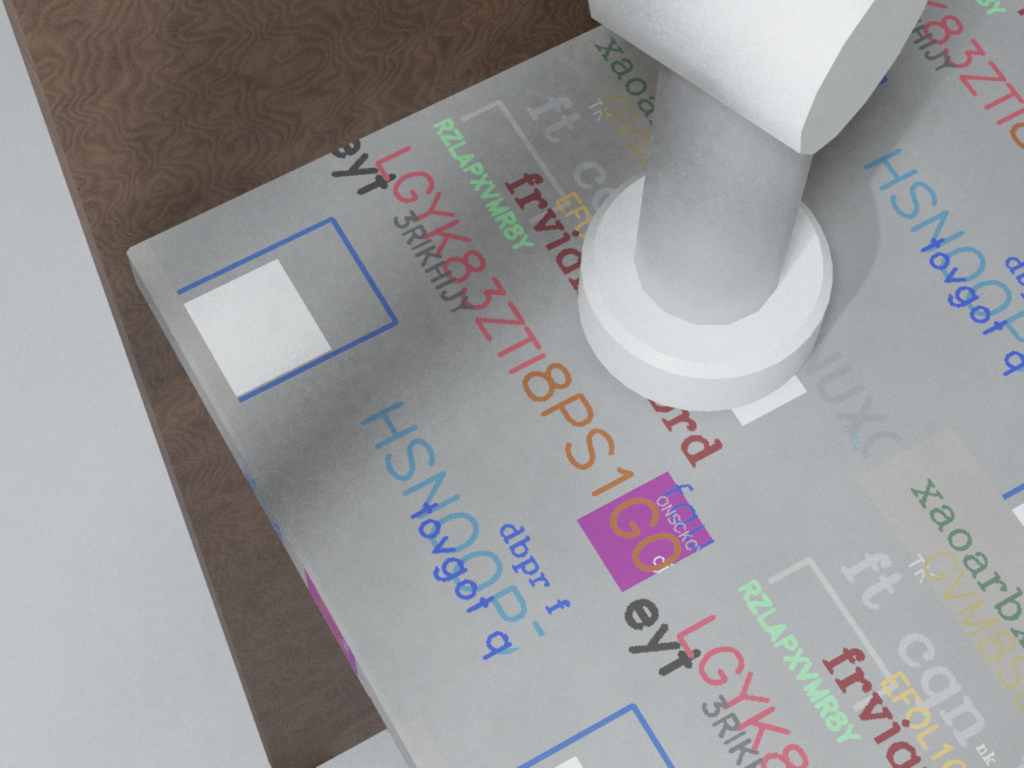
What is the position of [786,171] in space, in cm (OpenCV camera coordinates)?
(8.6, -6.7, 64.5)

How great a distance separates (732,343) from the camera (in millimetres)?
727

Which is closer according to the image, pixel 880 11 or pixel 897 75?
pixel 880 11

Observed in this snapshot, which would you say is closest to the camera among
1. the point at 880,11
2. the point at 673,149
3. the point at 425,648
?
the point at 880,11

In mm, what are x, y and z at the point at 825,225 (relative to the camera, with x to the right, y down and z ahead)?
(121, -61, 789)

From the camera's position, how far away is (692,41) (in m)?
0.577

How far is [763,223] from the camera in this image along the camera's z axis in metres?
0.671

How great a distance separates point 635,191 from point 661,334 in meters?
0.060

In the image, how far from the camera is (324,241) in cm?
78.4

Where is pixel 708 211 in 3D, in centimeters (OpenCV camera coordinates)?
(6.3, -5.6, 66.2)

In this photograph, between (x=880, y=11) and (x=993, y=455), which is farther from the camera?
(x=993, y=455)

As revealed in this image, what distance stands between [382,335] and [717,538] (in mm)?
146

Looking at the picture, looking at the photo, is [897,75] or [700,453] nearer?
[700,453]

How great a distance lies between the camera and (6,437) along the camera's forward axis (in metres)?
1.589

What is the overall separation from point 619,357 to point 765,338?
0.053 metres

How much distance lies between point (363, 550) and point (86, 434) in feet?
2.971

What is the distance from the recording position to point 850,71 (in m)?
0.578

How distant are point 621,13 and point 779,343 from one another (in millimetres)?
179

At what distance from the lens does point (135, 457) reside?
1.583m

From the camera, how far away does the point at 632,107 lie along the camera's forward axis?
81.2 centimetres

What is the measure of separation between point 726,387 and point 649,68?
156 millimetres

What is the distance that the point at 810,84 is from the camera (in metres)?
0.560

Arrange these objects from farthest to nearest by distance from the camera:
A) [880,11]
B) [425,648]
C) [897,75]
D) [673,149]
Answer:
1. [897,75]
2. [425,648]
3. [673,149]
4. [880,11]
